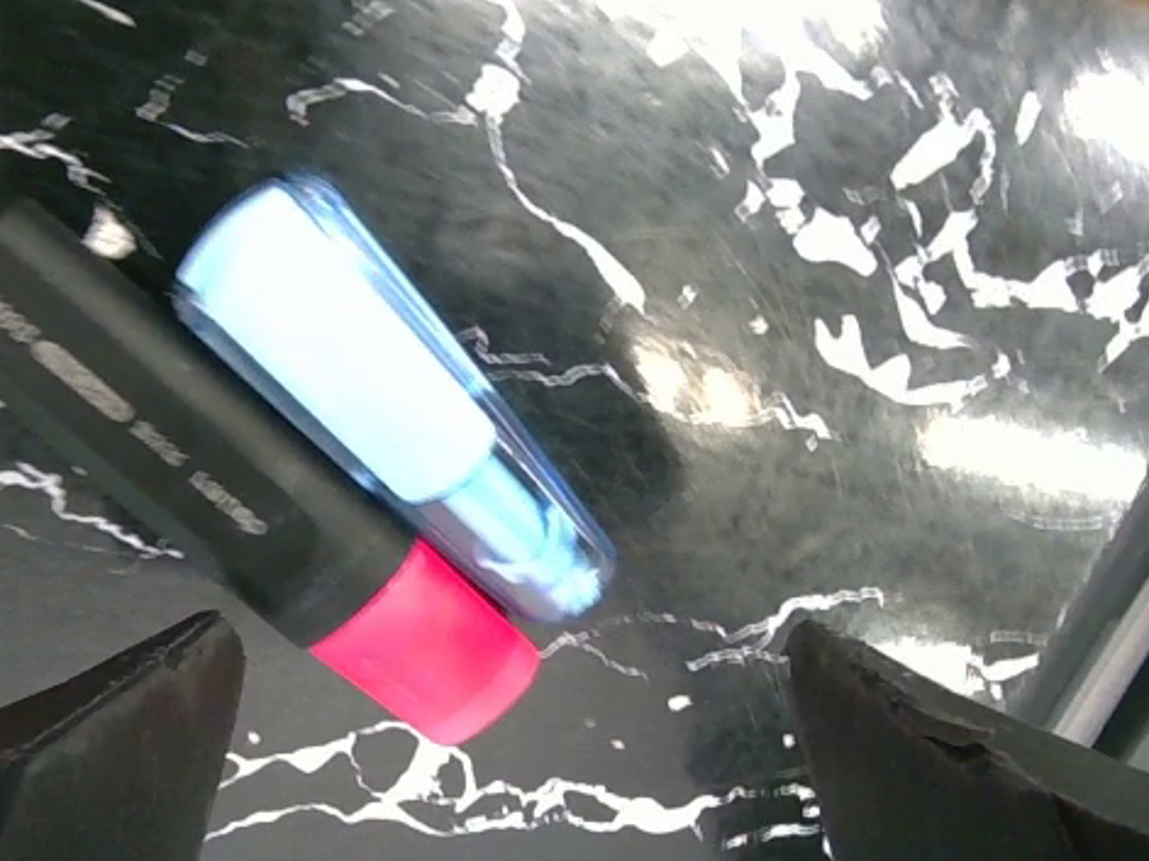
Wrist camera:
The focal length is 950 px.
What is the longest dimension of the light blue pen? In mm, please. 84
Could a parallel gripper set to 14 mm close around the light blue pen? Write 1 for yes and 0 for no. 0
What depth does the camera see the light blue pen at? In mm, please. 126
